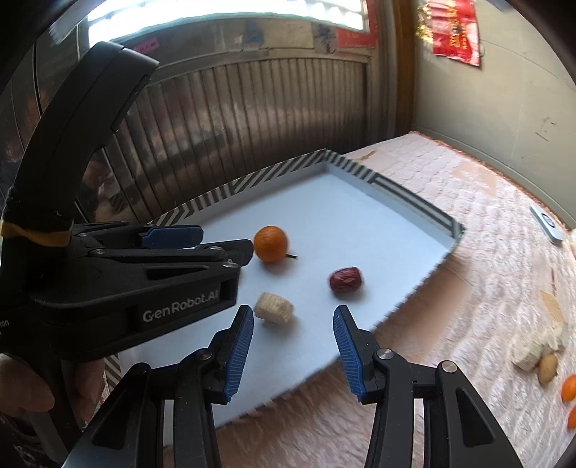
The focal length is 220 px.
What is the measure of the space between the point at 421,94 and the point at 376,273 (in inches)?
28.81

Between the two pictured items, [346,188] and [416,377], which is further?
[346,188]

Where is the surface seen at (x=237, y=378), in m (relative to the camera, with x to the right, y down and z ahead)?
(-0.020, 0.048, 0.075)

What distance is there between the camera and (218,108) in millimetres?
291

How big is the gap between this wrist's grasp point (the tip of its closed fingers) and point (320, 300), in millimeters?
50

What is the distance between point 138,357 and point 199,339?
0.066 m

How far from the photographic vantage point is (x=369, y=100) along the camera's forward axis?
47.5 cm

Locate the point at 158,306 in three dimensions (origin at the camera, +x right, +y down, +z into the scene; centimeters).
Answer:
(-3.9, 1.5, 5.6)

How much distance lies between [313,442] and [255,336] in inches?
3.51

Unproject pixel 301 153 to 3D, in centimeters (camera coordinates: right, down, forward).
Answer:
(2.6, -23.0, 46.3)

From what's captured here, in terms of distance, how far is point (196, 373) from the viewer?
0.207 feet

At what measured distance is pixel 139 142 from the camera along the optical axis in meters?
0.239

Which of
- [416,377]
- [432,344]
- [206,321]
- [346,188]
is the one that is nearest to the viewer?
[416,377]

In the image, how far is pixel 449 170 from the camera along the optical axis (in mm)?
317

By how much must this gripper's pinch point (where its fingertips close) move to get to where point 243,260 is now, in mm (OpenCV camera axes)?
(-32, -34, 19)

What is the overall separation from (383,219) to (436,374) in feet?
0.648

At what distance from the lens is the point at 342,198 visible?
265mm

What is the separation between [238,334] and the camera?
0.289ft

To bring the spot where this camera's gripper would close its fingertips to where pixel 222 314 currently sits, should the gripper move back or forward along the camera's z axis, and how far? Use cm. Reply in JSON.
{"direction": "forward", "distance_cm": 4.5}

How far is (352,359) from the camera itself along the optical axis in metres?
0.079

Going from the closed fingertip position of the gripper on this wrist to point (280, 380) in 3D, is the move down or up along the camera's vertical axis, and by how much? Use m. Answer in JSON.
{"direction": "down", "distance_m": 0.048}

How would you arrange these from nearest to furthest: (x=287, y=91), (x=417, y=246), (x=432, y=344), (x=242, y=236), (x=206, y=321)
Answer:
1. (x=432, y=344)
2. (x=206, y=321)
3. (x=417, y=246)
4. (x=242, y=236)
5. (x=287, y=91)

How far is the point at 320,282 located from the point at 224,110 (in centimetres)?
31.8

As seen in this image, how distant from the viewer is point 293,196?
27.6 cm

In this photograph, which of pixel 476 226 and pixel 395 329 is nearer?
pixel 395 329

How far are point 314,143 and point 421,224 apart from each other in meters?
0.354
